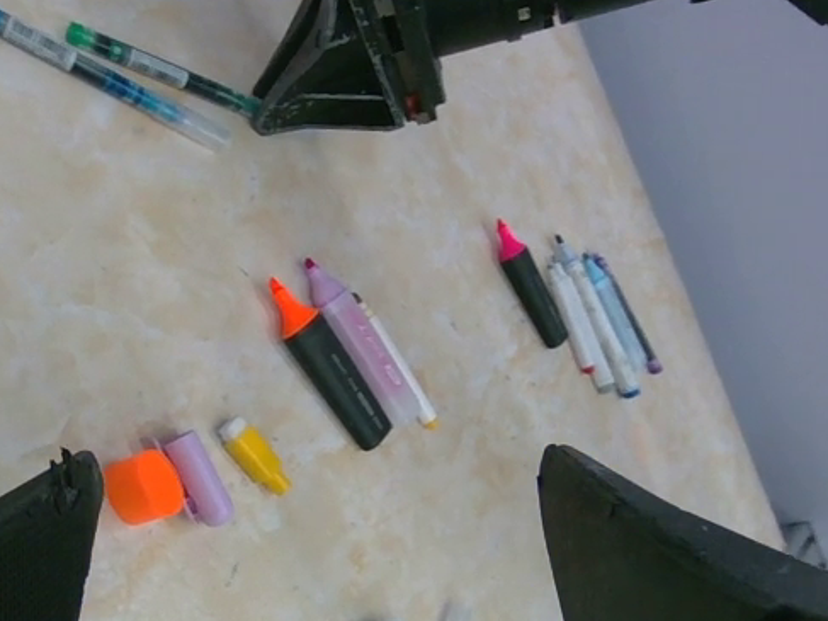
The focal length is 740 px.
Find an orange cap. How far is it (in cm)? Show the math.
Pixel: (140, 480)
Endpoints: (131, 457), (155, 519)
Size in pixels = √((155 − 131)² + (519 − 457)²) = 66 px
Real size ≈ 2.5 cm
Distance from the camera = focal length × real size ÷ size in pixels = 740 × 2.5 ÷ 66 = 28.0 cm
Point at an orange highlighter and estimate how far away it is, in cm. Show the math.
Pixel: (325, 361)
Endpoints: (270, 280), (379, 442)
Size in pixels = √((379 − 270)² + (442 − 280)²) = 195 px
Real size ≈ 9.9 cm
Distance from the camera = focal length × real size ÷ size in pixels = 740 × 9.9 ÷ 195 = 37.6 cm
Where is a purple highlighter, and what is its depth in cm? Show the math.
Pixel: (335, 301)
Endpoints: (307, 259), (413, 421)
Size in pixels = √((413 − 307)² + (421 − 259)²) = 194 px
Real size ≈ 10.4 cm
Distance from the camera = focal length × real size ÷ size in pixels = 740 × 10.4 ÷ 194 = 39.7 cm
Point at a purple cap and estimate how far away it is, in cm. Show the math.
Pixel: (209, 504)
Endpoints: (180, 436), (218, 527)
Size in pixels = √((218 − 180)² + (527 − 436)²) = 99 px
Real size ≈ 4.0 cm
Distance from the camera = focal length × real size ÷ size in pixels = 740 × 4.0 ÷ 99 = 29.9 cm
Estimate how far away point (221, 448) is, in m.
0.332
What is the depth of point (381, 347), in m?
0.397
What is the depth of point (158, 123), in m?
0.360
